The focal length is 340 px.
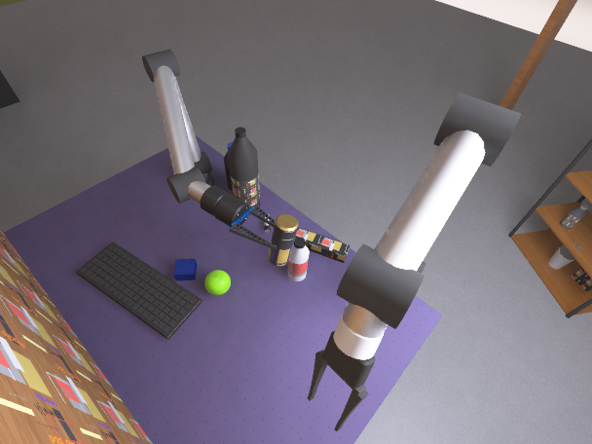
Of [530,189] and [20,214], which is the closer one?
[20,214]

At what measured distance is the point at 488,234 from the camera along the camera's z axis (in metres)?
2.008

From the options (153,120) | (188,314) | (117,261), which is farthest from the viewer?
(153,120)

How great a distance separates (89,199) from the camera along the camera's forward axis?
46.64 inches

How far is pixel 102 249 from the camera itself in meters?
1.042

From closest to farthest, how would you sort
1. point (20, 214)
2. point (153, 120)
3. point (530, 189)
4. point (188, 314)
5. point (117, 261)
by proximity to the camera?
point (188, 314)
point (117, 261)
point (20, 214)
point (530, 189)
point (153, 120)

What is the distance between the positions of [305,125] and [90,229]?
1.826 metres

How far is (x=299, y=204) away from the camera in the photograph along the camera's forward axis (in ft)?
6.845

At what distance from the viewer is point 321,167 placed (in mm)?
2306

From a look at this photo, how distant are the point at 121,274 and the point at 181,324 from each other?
245mm

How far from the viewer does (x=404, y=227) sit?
0.489 m

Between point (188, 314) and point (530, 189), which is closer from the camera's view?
point (188, 314)

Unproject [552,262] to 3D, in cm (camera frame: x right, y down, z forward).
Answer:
(138.8, 21.9, 185.1)

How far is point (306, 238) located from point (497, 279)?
1295mm

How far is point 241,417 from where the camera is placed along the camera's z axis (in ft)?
2.589

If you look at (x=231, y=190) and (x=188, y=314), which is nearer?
(x=188, y=314)

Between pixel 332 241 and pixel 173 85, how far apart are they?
64.2 centimetres

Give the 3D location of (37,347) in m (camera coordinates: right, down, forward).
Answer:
(-0.381, 0.184, 0.510)

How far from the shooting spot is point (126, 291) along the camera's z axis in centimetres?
95.6

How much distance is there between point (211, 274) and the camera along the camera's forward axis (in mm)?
951

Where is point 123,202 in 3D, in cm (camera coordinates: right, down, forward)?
(-59.1, -6.8, 118.3)

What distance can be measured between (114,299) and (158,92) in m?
0.577

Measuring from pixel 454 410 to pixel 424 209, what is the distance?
129.8cm
